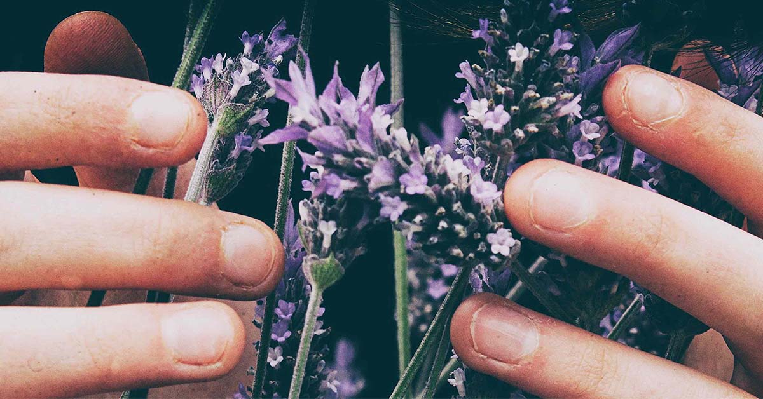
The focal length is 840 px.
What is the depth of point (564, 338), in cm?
14.7
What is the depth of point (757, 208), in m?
0.150
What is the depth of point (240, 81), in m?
0.143
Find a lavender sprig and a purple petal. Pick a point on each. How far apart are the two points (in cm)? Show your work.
Lavender sprig: at (234, 111), depth ≈ 14.3 cm
Purple petal: at (285, 135), depth ≈ 12.6 cm
Gap across the image ≈ 1.2 cm
Depth gap = 14.3 - 12.6 = 1.7 cm
Straight-line distance = √(gap across the image² + depth gap²) = √(1.2² + 1.7²) = 2.1 cm
